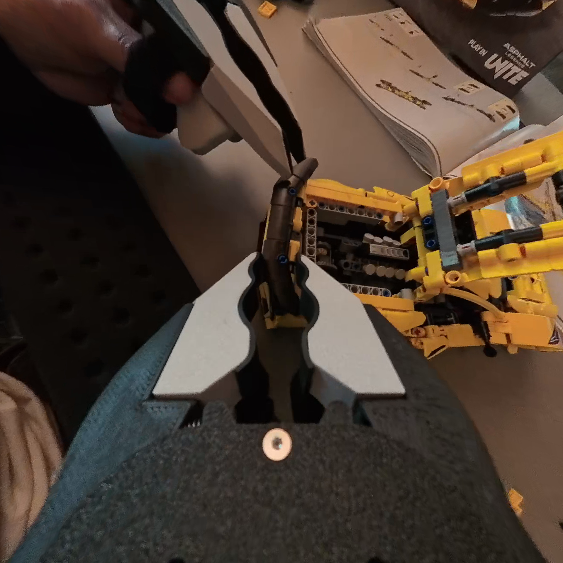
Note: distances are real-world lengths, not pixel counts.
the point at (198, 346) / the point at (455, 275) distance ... 14.0 centimetres.
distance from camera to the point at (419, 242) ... 15.9 centimetres.
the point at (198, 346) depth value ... 7.7 centimetres.
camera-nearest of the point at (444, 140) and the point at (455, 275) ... The point at (455, 275).
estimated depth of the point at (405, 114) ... 28.5 centimetres.
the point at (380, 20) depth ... 34.6 centimetres.
